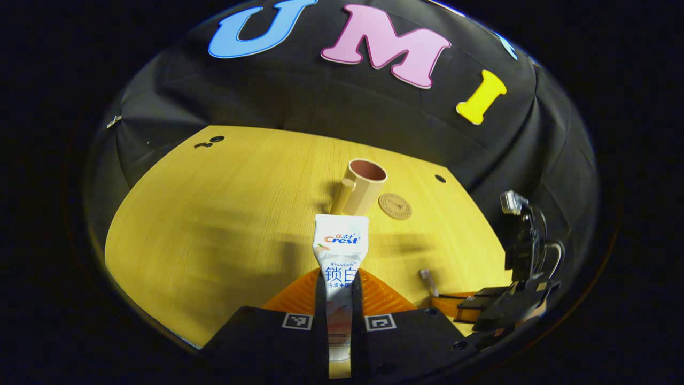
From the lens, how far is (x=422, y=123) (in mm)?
525

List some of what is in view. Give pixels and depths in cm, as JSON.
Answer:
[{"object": "desktop", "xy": [214, 214], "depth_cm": 24.4}, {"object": "toothpaste", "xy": [339, 251], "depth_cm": 12.1}]

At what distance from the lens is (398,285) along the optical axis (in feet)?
0.773

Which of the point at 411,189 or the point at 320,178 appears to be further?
the point at 411,189

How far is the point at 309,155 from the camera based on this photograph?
468 mm

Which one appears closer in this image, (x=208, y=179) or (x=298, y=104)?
(x=208, y=179)

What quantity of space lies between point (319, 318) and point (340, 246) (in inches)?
2.55

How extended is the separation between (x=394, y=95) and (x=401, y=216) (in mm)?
426

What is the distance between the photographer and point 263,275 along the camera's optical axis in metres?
0.199

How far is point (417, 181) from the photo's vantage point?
1.713 ft

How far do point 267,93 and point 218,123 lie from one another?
25.7cm

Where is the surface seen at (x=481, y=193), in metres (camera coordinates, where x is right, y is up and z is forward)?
(0.754, 0.015, 0.695)

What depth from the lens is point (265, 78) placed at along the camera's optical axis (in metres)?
0.367

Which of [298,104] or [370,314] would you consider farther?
[298,104]

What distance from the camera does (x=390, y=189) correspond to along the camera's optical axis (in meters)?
0.445

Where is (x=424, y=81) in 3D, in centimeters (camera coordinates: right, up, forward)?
(26.5, 41.8, 38.0)

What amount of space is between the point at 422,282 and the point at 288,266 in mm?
232

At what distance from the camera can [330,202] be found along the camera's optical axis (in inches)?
13.72
